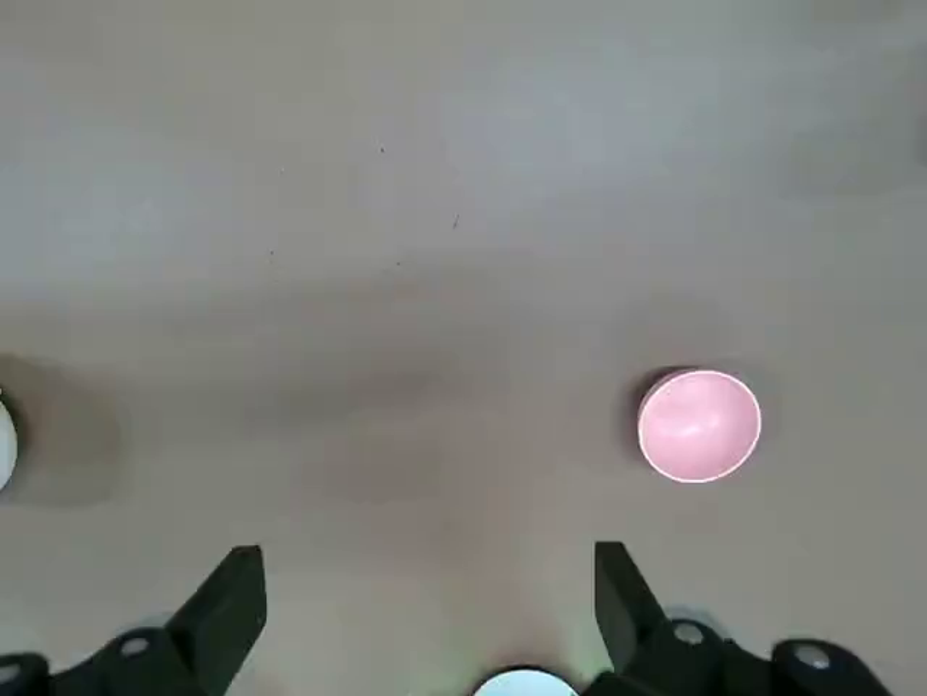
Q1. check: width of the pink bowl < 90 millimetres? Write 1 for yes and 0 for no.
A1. 0

